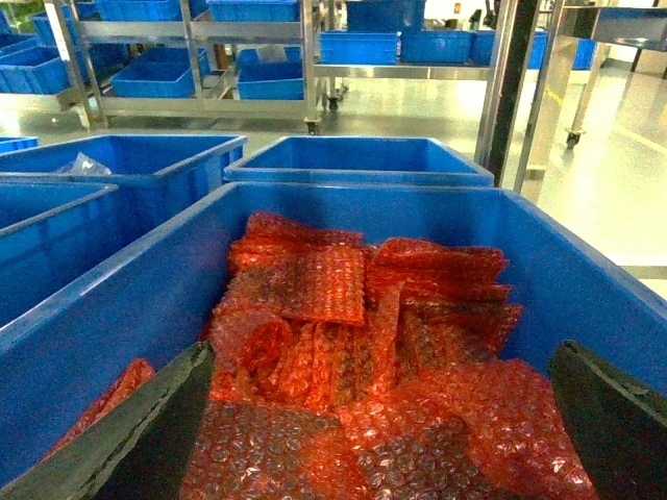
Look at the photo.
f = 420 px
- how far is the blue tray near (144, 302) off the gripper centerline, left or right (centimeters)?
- left by 15.2 centimeters
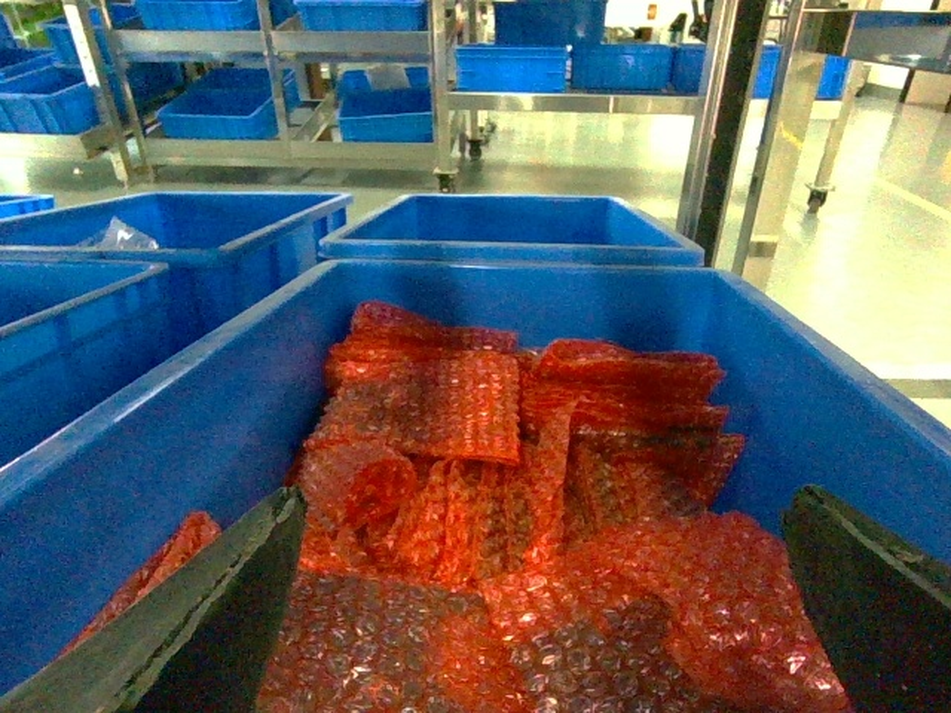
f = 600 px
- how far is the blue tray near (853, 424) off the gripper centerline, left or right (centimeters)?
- right by 16.8 centimeters
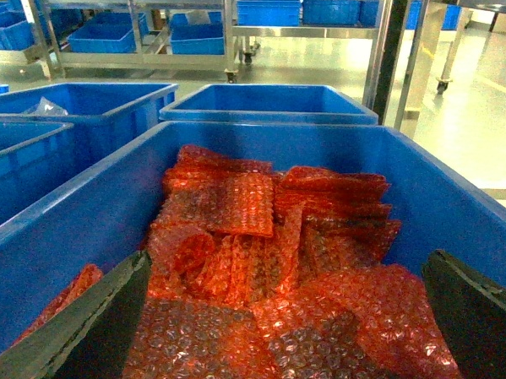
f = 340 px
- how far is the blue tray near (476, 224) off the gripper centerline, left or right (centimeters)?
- right by 16.7 centimeters
